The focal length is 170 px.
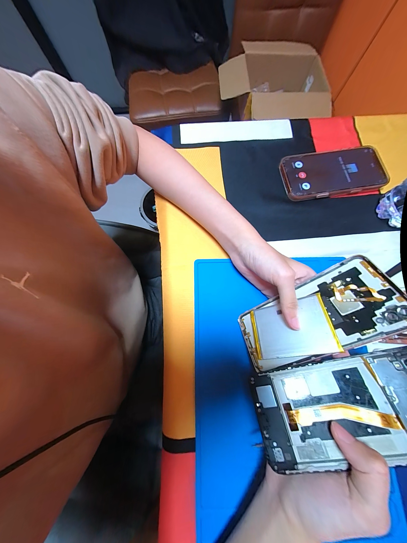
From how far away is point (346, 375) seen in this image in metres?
0.155

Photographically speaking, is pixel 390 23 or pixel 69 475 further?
pixel 390 23

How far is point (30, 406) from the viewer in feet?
0.579

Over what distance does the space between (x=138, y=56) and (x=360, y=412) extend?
135.1cm

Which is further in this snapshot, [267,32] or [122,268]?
[267,32]

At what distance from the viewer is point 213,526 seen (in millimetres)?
188

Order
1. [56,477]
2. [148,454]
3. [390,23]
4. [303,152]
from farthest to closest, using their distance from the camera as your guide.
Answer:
[390,23] → [148,454] → [303,152] → [56,477]

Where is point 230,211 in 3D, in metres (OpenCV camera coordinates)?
(0.035, -0.078, 0.223)

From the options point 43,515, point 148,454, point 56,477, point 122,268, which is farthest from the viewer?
point 148,454

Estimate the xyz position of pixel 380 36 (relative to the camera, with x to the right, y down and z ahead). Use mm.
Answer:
(626, -832, 611)

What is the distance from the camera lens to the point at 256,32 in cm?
76.3

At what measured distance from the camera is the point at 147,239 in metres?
0.485

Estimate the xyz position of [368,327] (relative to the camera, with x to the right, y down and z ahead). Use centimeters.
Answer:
(14.9, 5.0, 15.5)

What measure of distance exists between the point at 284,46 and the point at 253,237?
96.5 cm

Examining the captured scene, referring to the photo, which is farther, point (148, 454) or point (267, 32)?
point (267, 32)

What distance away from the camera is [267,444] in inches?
5.89

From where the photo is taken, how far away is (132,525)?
354 millimetres

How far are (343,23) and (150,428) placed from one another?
1.674 meters

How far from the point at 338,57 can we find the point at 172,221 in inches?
49.42

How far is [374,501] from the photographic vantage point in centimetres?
11.1

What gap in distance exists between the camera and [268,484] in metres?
0.163

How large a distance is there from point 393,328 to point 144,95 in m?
1.186
